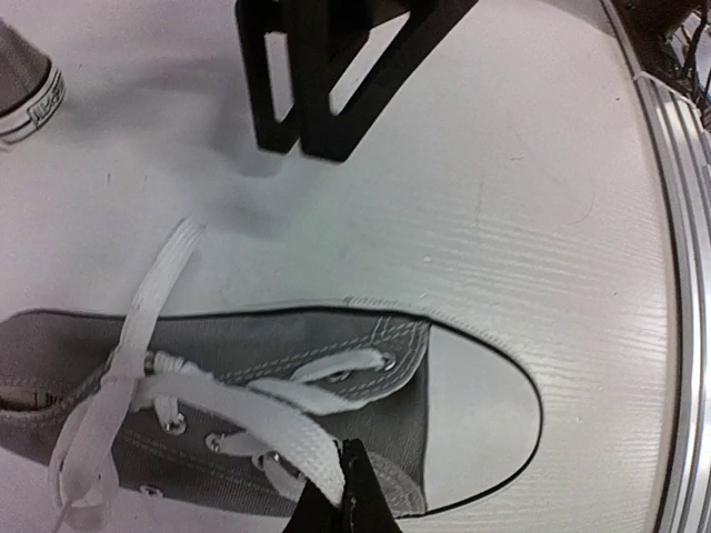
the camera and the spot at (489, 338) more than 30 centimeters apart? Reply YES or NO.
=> NO
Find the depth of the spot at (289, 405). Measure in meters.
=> 0.113 meters, roughly.
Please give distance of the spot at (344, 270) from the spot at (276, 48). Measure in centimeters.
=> About 15.5 centimeters, straight-line.
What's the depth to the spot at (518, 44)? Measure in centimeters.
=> Around 24.8 centimeters.
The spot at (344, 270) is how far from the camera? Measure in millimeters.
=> Depth: 178 millimeters.
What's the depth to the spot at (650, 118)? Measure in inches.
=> Maybe 9.6 inches.
